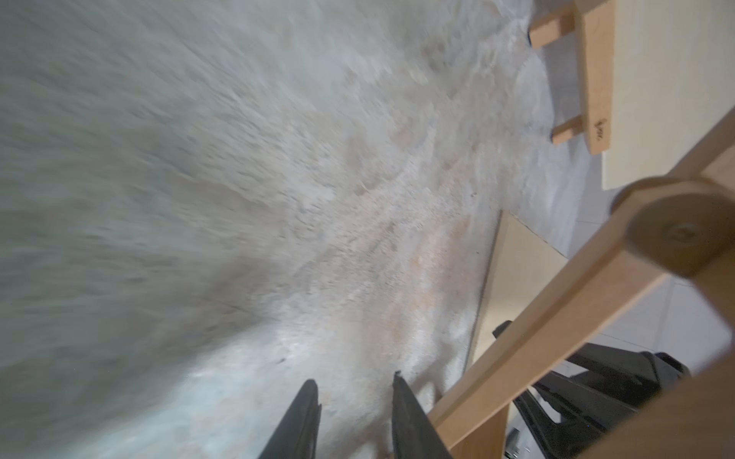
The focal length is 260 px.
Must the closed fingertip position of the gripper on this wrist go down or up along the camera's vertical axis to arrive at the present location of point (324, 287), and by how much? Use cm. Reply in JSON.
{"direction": "up", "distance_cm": 2.8}

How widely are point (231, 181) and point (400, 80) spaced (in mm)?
103

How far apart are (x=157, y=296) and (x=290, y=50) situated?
95 millimetres

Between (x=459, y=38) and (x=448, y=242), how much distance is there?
0.13m

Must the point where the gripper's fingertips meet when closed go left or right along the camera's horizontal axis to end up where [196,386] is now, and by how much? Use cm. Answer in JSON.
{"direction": "left", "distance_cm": 6.0}

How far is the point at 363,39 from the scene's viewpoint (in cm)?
11.8

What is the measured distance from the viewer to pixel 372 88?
127 millimetres

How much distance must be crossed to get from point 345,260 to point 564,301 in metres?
0.10

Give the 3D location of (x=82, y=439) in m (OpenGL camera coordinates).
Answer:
(-0.083, -0.056, -0.077)

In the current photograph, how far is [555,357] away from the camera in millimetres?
109

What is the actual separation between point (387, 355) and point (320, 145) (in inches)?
5.27

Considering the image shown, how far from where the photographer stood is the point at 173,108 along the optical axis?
3.07 inches

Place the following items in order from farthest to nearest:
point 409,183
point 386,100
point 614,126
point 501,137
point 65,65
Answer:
point 614,126, point 501,137, point 409,183, point 386,100, point 65,65

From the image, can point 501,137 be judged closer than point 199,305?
No

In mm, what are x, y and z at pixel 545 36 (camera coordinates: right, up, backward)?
(174, 176, -237)

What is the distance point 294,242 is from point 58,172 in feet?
0.23

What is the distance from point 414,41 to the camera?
14.0 cm

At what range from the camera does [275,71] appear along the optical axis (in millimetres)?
96

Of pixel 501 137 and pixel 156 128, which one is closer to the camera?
pixel 156 128

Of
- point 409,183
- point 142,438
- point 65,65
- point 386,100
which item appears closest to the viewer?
point 65,65

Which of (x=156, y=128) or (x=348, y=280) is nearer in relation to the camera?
(x=156, y=128)

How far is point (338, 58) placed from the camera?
112 mm

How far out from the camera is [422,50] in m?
0.15

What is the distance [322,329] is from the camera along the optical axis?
132 mm

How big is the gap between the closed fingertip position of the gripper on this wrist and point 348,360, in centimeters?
5.7

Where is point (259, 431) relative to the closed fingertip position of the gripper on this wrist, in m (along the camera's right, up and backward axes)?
(-0.045, -0.032, -0.023)

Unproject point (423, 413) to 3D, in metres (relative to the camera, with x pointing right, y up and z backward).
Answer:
(0.019, -0.047, -0.074)
